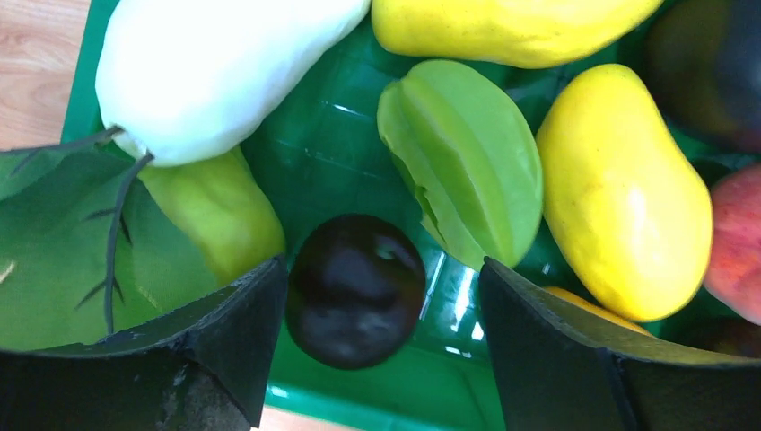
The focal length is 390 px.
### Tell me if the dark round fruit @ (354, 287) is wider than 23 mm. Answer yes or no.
yes

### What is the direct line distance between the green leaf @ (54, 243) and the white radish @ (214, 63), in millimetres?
Somewhere around 66 mm.

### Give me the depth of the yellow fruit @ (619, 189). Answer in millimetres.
I'd estimate 152 mm.

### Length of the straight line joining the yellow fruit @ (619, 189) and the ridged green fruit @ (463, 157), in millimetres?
It comes to 65 mm.

